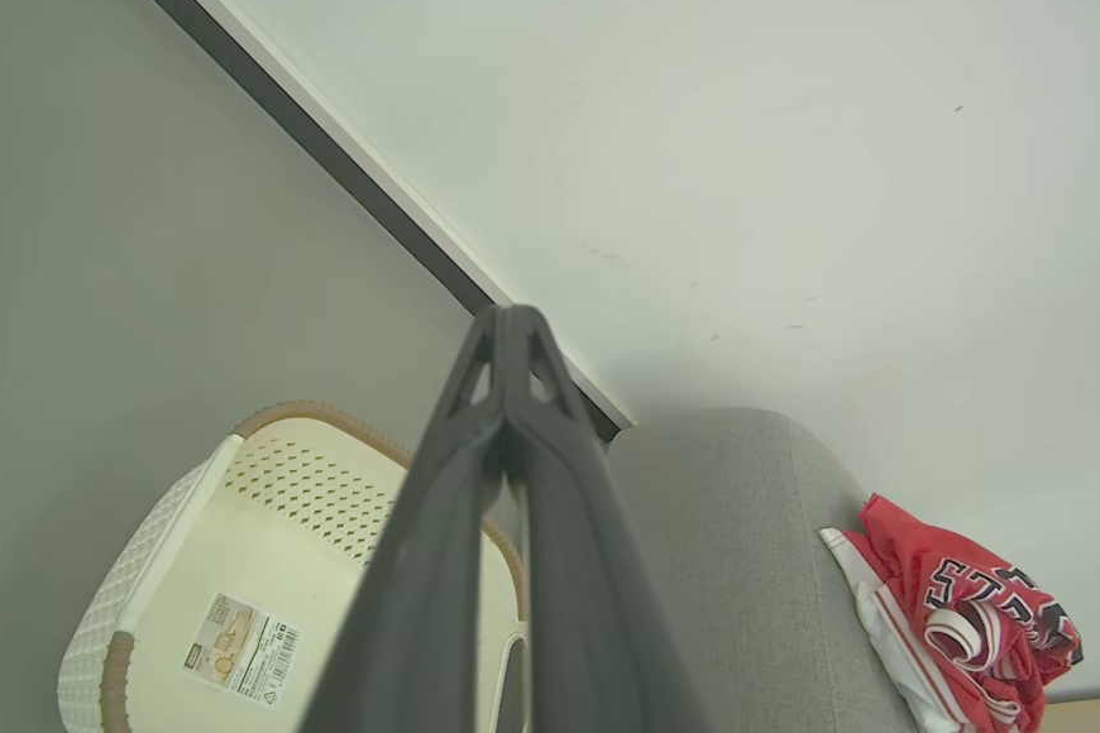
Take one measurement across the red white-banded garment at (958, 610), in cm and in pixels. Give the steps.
Actual span ≈ 13.4 cm
Edge pixels: (881, 656), (1023, 573)
Span in pixels = √((1023 − 881)² + (656 − 573)²) = 164 px
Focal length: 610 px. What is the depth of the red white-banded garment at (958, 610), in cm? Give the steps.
Distance from the camera = focal length × actual span ÷ span in pixels = 610 × 13.4 ÷ 164 = 49.8 cm
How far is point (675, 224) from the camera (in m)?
0.692
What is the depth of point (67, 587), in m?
0.399
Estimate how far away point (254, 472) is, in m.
0.470
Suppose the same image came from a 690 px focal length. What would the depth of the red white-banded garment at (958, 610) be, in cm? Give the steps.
Distance from the camera = focal length × actual span ÷ span in pixels = 690 × 13.4 ÷ 164 = 56.4 cm
